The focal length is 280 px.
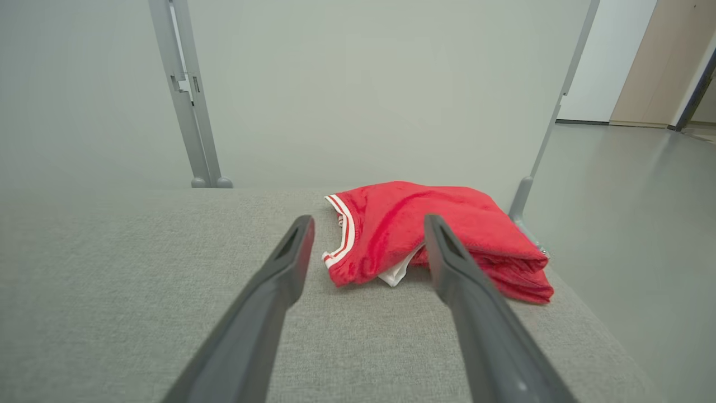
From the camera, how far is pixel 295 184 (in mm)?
819

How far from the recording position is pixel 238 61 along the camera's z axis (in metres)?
0.644

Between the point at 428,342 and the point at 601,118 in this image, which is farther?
the point at 601,118

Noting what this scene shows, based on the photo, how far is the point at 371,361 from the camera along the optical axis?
21.6 cm

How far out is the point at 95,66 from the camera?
61.2cm

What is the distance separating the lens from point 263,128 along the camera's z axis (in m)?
0.728

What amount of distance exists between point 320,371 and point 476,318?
0.180 metres

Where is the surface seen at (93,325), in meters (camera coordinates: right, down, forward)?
(-0.220, 0.101, 0.222)

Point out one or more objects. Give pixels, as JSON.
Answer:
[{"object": "slanted post", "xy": [551, 129]}, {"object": "floor", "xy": [626, 224]}]

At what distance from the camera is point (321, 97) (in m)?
0.704

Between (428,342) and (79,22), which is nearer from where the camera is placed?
(428,342)

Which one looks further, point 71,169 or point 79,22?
point 71,169

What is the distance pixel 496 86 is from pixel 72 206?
3.008ft

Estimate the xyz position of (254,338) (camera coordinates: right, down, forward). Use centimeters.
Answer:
(-2.5, 3.2, 6.7)

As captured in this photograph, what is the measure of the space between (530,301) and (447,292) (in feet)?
0.825

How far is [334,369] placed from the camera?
8.25 inches

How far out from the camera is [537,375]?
5.4 centimetres

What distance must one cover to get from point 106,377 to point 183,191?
31.5 cm
